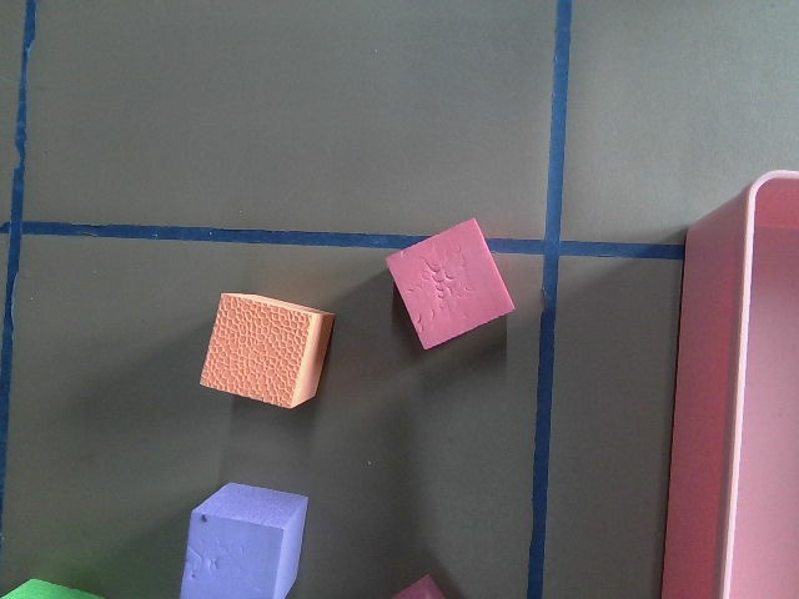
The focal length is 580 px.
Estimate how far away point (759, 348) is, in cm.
38.2
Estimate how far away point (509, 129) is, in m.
0.404
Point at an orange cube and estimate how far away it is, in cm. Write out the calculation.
Location: (267, 348)
Edges: (255, 398), (279, 301)
Span in pixels = sqrt((279 - 255)**2 + (398 - 301)**2) = 100 px
Actual span ~ 6.1 cm
Distance = focal length * actual span / span in pixels = 580 * 6.1 / 100 = 35.4 cm
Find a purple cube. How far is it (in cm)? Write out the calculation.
Location: (245, 529)
Edges: (189, 538), (299, 553)
Span in pixels = sqrt((299 - 189)**2 + (553 - 538)**2) = 111 px
Actual span ~ 7.4 cm
Distance = focal length * actual span / span in pixels = 580 * 7.4 / 111 = 38.7 cm
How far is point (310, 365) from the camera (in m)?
0.375
